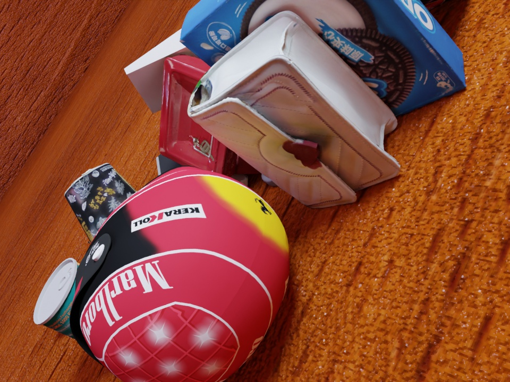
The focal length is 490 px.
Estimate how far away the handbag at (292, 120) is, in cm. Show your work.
Edges: (244, 38), (386, 180)
True size ≈ 21.2 cm
Size in the image = sqrt((386 - 244)^2 + (180 - 38)^2) = 201 px
Depth = focal length * true size / size in the image = 490 * 21.2 / 201 = 51.7 cm
